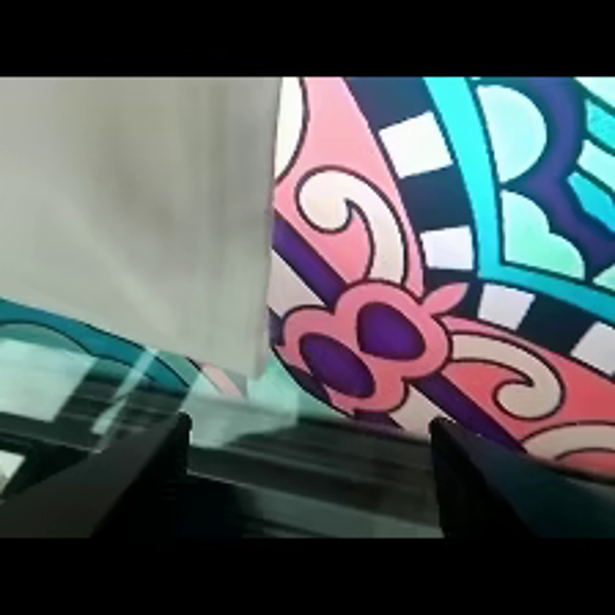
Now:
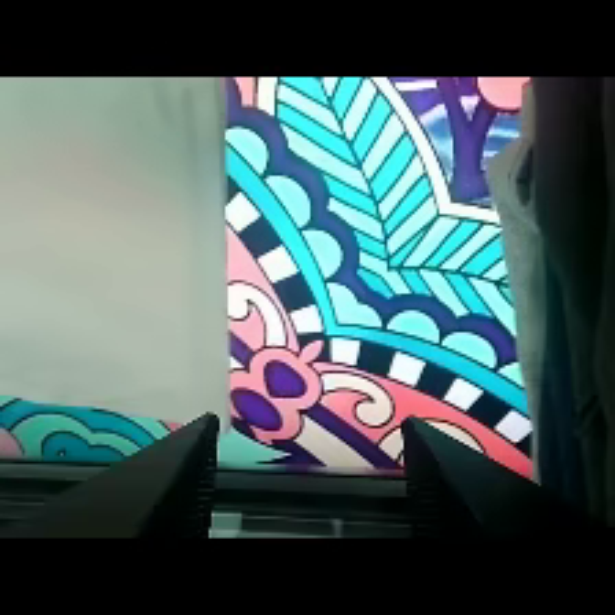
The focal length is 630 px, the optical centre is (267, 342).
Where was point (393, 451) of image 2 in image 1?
[547, 453]
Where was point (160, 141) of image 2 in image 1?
out of view
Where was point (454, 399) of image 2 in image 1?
out of view
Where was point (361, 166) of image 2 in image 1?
out of view
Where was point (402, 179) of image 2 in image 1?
out of view
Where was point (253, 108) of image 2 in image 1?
out of view
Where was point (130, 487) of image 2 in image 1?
on the gripper
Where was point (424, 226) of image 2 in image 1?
out of view
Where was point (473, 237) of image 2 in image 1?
out of view
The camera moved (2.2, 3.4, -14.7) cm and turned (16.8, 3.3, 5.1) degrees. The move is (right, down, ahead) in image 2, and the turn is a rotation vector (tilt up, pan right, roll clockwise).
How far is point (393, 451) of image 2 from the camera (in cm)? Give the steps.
Same point in image 1: (547, 453)
Lens distortion: small
Corrected for the turn = (547, 453) rotated by (-16.8, -3.3, -5.1) degrees = (546, 627)
Parallax in y = 627 − 451 = 176 px
Pixels from centre = 627 − 342 = 285 px
Depth = (focal length × move down − pixels from centre × move ahead) ÷ parallax = (630 × 3.4 − 285 × (-14.7)) ÷ 176 = (2142 − (-4189.5)) ÷ 176 = 6331.5 ÷ 176 = 36.0 cm
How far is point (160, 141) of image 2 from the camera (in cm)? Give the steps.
Same point in image 1: out of view, so can't triangulate
Estimated depth ≈ 30.0 cm
